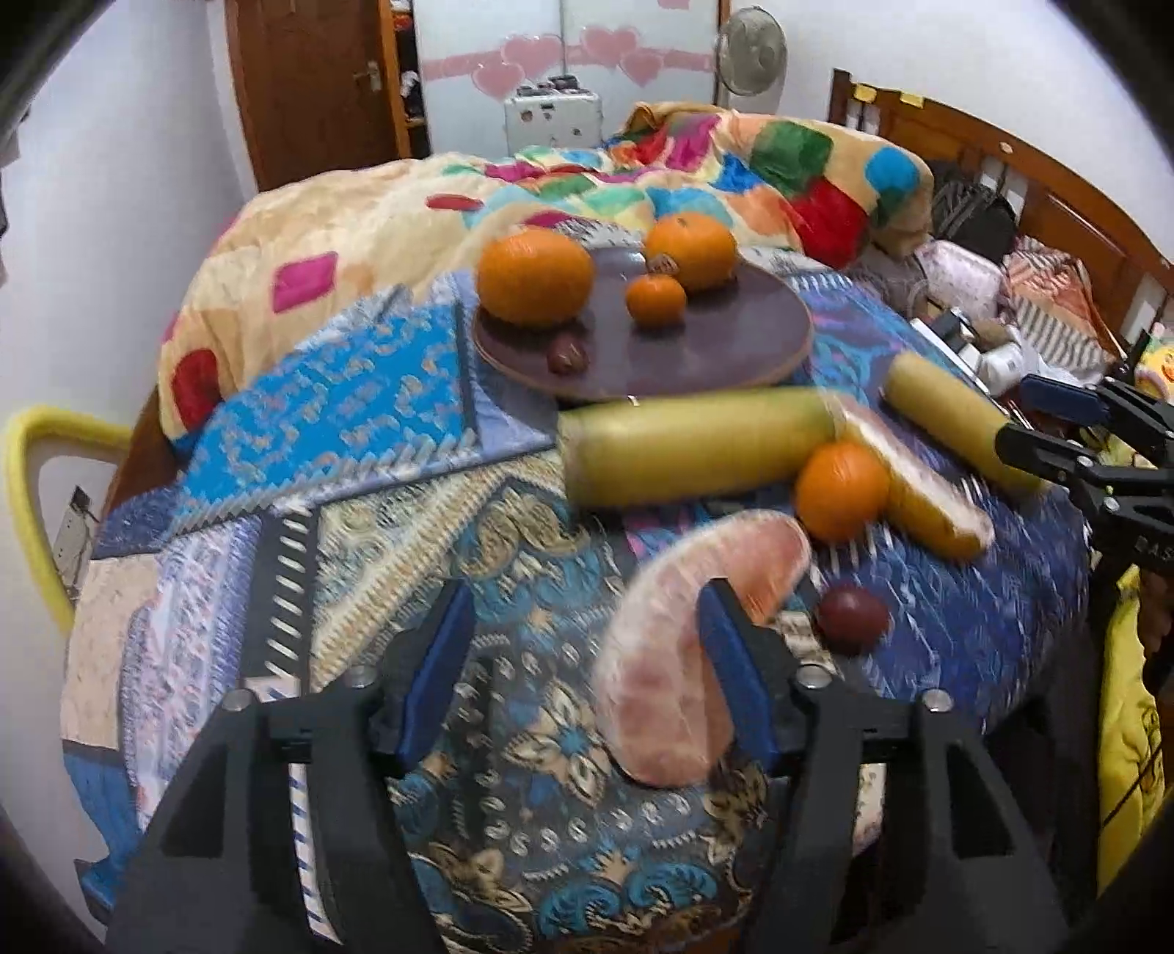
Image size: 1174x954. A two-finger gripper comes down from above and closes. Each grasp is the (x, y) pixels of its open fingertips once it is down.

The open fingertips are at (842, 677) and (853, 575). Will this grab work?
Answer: Yes

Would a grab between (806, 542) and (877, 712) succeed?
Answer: No

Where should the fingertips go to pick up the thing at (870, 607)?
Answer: [[834, 676], [853, 575]]

